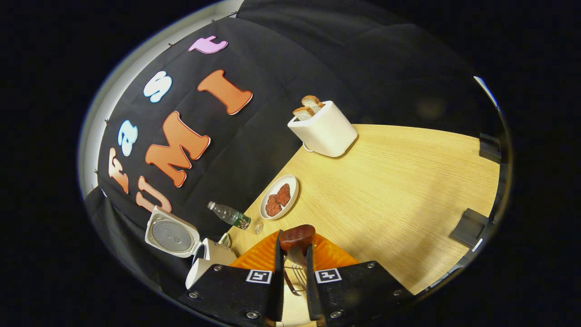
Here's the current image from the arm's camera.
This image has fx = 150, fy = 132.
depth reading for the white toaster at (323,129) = 368 mm
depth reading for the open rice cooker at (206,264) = 263 mm
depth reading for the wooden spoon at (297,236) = 104 mm
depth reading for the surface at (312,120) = 356 mm
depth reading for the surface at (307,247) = 103 mm
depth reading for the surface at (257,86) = 617 mm
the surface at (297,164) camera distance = 644 mm
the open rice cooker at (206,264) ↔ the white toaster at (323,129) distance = 536 mm
